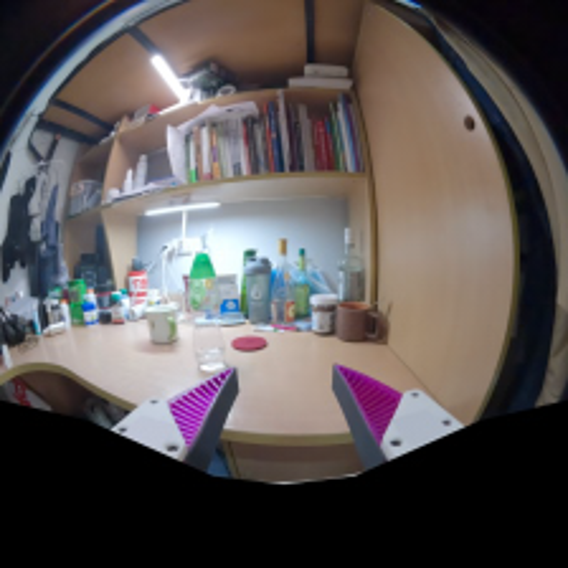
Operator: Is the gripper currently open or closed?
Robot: The gripper is open.
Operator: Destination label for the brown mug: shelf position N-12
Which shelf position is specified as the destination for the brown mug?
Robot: Shelf position N-12
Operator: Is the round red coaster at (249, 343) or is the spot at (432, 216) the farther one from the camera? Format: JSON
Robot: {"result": "round red coaster"}
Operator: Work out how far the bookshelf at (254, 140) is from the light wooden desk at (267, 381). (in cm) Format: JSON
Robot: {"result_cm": 69.2}
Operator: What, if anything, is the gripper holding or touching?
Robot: The gripper is not holding or touching anything.
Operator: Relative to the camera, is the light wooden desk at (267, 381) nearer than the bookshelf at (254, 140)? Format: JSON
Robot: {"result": true}
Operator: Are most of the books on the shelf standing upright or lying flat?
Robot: Most of the books on the shelf are standing upright.
